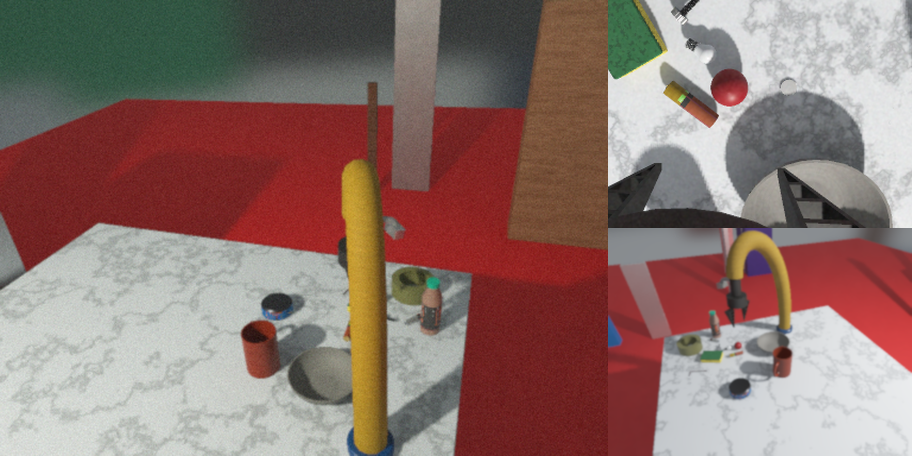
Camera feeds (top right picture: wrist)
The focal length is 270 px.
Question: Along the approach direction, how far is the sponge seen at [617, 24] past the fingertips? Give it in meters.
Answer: 0.13

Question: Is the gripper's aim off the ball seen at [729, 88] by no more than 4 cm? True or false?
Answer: True.

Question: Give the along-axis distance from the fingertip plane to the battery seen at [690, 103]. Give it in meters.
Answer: 0.14

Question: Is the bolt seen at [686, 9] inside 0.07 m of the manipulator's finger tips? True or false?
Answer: False.

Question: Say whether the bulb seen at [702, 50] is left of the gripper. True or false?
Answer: True.

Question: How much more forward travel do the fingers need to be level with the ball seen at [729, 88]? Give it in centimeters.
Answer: 11

